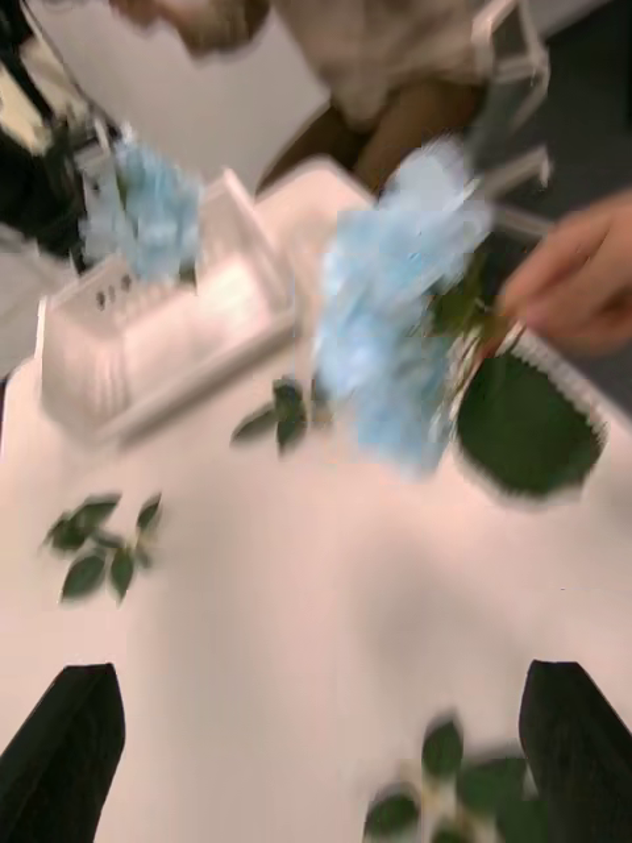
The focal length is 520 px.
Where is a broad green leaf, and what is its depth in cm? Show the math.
Pixel: (441, 747)
Endpoints: (423, 749), (462, 749)
Apparent size = 462 - 423 = 39 px
Actual size ≈ 2.8 cm
Depth = focal length · actual size / apparent size = 520 · 2.8 / 39 = 37.3 cm
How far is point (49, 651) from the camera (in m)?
0.575
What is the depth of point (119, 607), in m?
0.566
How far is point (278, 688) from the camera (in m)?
0.443
